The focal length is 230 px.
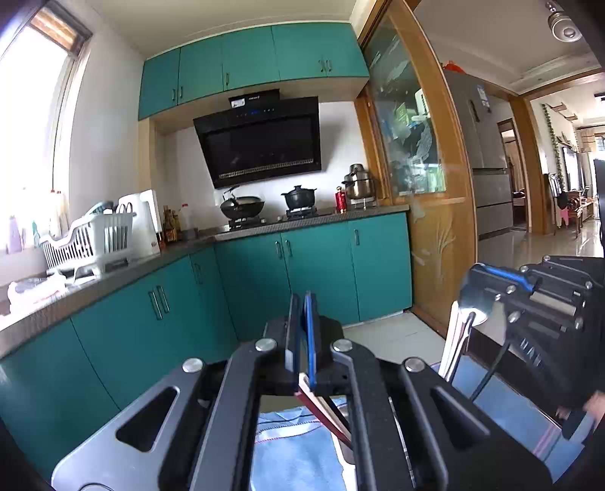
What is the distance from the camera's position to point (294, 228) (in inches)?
54.63

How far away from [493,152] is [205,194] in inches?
93.87

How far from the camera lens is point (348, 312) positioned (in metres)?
1.492

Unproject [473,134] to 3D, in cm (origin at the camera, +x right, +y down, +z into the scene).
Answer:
(125.9, -77.5, 124.1)

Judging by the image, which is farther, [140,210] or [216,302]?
[216,302]

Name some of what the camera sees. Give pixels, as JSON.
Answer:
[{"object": "blue striped cloth", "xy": [299, 450]}, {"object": "wooden glass door", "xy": [416, 170]}, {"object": "dish rack", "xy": [91, 238]}]

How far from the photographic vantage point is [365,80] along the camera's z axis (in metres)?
1.443

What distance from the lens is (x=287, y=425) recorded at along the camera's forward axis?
0.322 meters

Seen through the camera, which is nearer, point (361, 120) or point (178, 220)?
point (178, 220)

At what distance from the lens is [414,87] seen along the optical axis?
39.65 inches

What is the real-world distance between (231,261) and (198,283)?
1.198ft

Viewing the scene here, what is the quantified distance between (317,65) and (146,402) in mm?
1849

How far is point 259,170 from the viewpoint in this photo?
1764mm

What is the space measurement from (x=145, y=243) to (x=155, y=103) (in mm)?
1248

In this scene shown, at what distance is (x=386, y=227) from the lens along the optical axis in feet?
4.720

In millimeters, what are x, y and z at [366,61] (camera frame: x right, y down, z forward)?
(506, -1413, 1396)

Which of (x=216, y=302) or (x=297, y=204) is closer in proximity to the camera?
(x=216, y=302)

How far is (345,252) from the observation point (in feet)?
4.708
